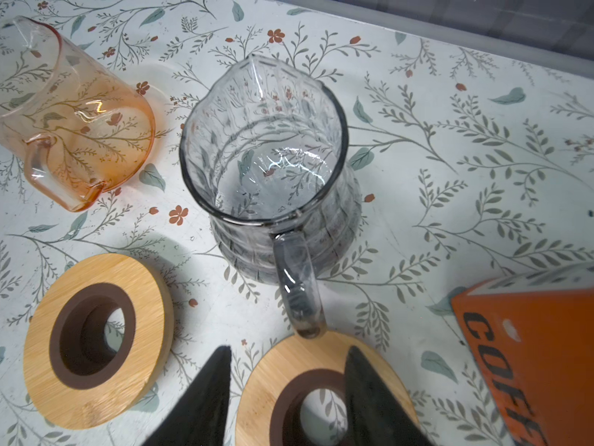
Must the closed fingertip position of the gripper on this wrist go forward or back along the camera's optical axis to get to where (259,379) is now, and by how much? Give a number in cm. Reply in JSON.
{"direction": "forward", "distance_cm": 5.1}

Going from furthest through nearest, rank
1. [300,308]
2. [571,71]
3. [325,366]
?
1. [571,71]
2. [325,366]
3. [300,308]

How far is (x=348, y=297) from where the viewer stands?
0.18 meters

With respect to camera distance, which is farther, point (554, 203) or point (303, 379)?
point (554, 203)

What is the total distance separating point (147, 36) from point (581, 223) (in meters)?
0.42

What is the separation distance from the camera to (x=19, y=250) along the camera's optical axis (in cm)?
21.2

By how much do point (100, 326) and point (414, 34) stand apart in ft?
1.17

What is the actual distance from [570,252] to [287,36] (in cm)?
28.5

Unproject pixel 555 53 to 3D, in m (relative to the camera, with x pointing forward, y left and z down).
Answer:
(0.233, -0.235, -0.144)

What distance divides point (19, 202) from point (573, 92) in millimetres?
490

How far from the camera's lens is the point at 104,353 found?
0.583 ft

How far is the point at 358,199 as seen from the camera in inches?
7.73

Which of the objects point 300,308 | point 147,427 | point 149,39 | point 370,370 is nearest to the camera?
point 370,370

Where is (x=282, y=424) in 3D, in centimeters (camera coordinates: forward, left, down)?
(14.0, 0.8, 10.4)

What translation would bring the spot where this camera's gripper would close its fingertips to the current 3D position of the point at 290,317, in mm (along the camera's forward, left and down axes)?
(13, -2, -10)

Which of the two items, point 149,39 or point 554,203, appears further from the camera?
point 149,39

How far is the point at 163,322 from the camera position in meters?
0.16

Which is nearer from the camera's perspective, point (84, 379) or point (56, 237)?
point (84, 379)

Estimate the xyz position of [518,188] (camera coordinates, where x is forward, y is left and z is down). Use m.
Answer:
(0.190, -0.164, -0.024)

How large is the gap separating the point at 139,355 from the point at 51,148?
135 mm

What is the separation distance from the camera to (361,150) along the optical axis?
209 mm

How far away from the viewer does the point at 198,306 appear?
18.7 cm

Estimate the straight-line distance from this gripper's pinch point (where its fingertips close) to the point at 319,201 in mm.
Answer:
59

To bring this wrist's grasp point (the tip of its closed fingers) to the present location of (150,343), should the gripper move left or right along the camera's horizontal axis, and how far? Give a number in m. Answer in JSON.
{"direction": "left", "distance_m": 0.088}

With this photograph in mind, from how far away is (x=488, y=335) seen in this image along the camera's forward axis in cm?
14.3

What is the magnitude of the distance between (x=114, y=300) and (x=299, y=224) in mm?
156

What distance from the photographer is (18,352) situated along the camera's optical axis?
18.9cm
